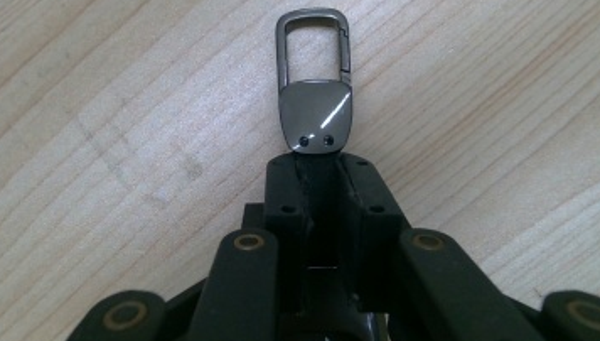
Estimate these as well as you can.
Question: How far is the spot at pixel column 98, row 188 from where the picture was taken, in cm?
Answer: Its depth is about 11.5 centimeters.

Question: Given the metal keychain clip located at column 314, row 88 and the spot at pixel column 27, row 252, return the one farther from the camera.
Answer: The spot at pixel column 27, row 252 is farther.

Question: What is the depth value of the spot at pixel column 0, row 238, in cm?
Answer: Estimated at 11.6 centimeters.

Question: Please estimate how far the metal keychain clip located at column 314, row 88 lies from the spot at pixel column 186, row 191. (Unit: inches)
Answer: Estimated: 2.2 inches.

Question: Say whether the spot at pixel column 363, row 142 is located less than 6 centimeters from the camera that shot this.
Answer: no

